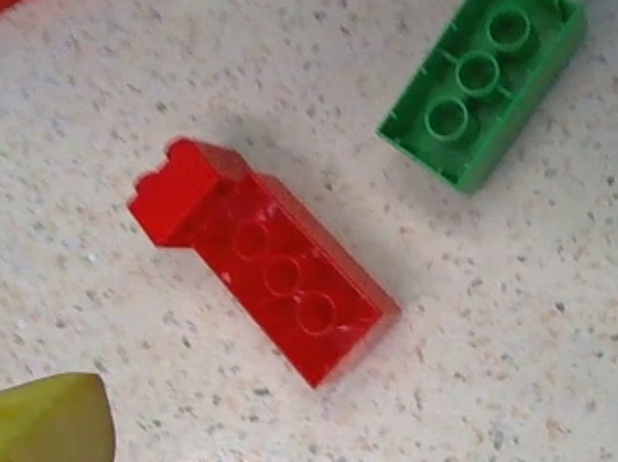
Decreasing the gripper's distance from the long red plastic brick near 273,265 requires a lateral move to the left.
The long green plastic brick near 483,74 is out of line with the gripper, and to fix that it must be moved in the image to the left.
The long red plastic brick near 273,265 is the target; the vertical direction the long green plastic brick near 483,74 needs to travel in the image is down.
